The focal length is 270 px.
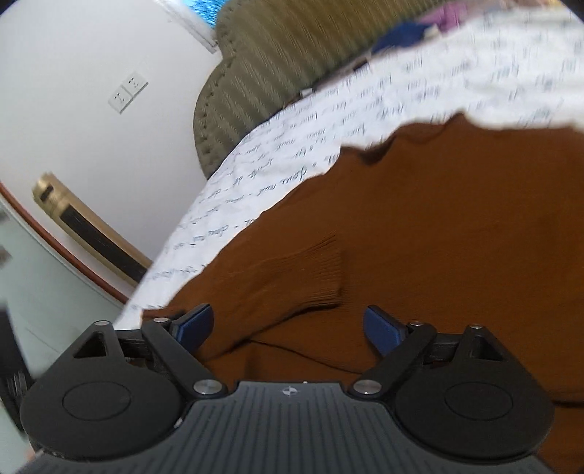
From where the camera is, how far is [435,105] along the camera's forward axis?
270 millimetres

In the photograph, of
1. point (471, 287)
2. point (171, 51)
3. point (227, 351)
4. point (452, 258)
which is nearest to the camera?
point (471, 287)

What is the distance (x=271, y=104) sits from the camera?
101.7 centimetres

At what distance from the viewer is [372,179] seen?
0.851 feet

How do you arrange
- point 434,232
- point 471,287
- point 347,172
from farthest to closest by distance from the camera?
point 347,172 > point 434,232 > point 471,287

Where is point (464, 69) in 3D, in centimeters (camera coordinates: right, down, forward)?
(25.7, -25.6, 27.3)

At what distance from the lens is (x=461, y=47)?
12.26 inches

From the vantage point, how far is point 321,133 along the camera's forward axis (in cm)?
44.3

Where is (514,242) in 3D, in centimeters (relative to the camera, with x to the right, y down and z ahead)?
(13.8, -0.1, 12.4)

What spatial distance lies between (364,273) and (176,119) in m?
1.07

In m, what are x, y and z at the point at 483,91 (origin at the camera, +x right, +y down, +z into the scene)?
(0.235, -0.183, 0.225)

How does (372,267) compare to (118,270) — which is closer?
(372,267)

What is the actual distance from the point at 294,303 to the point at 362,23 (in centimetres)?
136.9

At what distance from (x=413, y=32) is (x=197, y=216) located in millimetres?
913

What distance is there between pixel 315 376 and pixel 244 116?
105.3 cm

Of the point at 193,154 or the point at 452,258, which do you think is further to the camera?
the point at 193,154

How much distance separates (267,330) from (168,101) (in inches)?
42.34

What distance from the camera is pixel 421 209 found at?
195mm

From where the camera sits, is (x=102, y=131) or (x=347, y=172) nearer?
(x=347, y=172)

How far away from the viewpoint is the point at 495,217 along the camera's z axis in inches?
5.64

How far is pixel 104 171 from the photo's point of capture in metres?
0.94

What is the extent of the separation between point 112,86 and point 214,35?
481mm

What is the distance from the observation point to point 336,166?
31.6 cm
